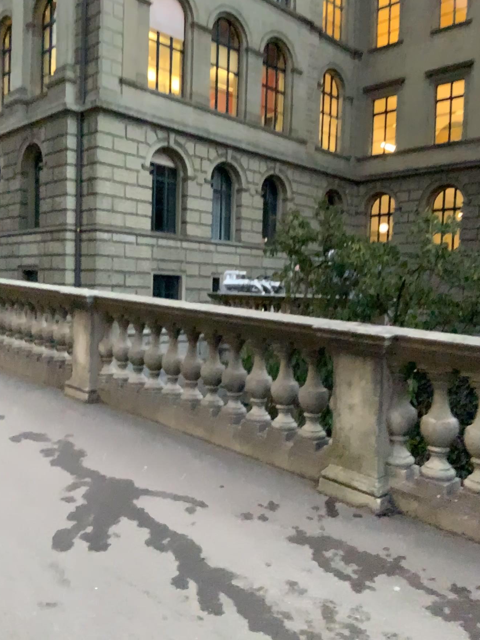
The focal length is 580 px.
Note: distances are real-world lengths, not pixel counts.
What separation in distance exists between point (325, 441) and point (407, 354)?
0.95m

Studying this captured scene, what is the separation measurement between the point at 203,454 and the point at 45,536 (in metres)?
1.50

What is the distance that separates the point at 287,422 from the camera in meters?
4.09

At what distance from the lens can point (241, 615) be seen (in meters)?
2.38

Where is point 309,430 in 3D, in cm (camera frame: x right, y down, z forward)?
(47, 76, 398)

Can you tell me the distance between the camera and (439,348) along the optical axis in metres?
3.15

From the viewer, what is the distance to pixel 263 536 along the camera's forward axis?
3.03m

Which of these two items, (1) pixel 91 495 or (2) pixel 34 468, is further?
(2) pixel 34 468

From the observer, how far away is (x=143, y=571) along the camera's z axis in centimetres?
266

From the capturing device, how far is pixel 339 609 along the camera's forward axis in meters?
2.43

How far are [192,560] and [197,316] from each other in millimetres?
2206

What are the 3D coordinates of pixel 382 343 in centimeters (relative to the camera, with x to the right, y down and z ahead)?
(82, 14, 334)

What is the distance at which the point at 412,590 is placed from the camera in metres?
2.58

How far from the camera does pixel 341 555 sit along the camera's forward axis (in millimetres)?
2858

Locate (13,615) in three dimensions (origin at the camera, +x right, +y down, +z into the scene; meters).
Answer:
(-0.90, 1.17, 2.30)

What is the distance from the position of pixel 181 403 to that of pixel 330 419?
1.46 m

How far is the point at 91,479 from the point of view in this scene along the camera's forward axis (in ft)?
12.1

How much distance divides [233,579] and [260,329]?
193 cm

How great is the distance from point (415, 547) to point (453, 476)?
0.50 metres
